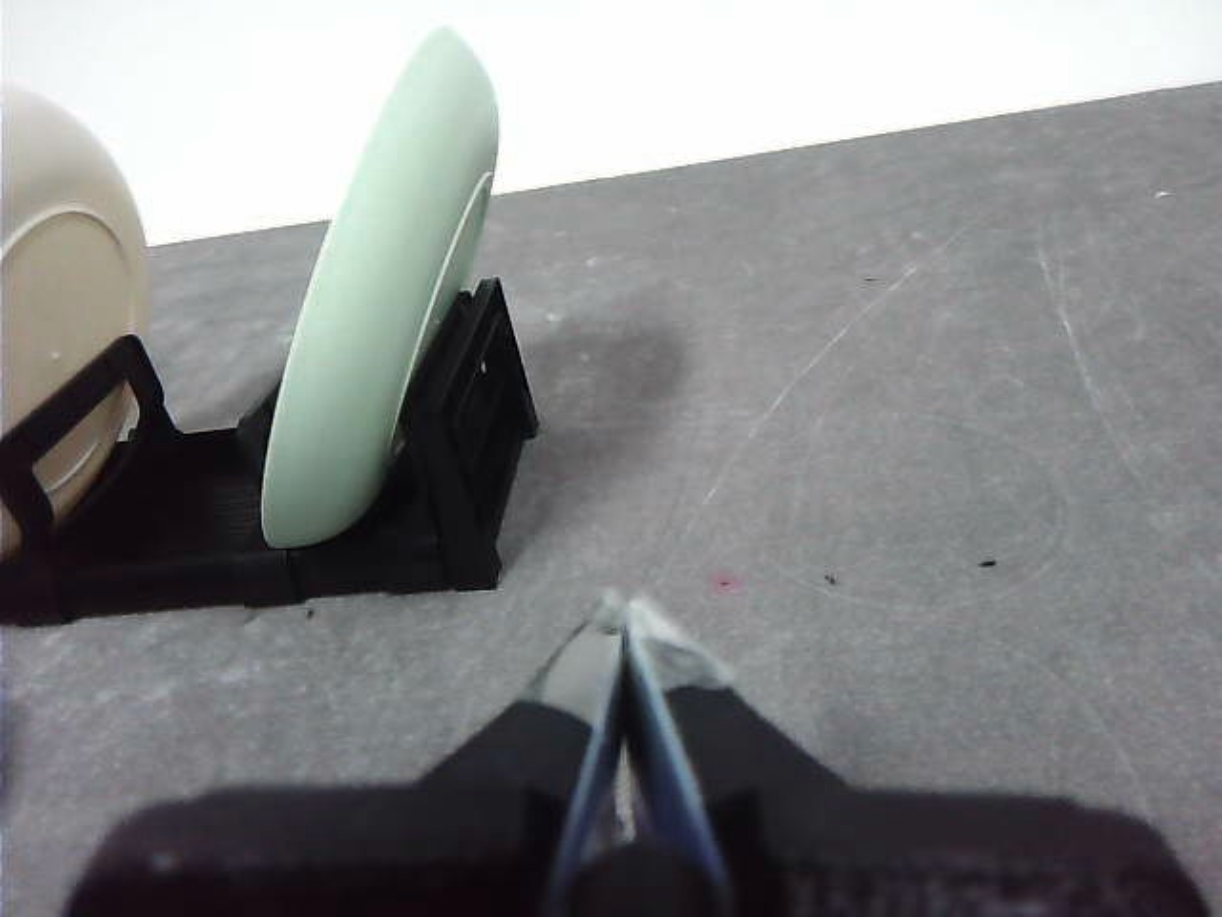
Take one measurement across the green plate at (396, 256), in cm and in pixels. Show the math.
True size ≈ 17.8 cm
Edge pixels: (277, 545), (477, 62)
Apparent size = √((477 - 277)² + (545 - 62)²) = 523 px
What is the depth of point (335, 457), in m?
0.261
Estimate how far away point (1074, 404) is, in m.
0.362
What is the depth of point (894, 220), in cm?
56.0
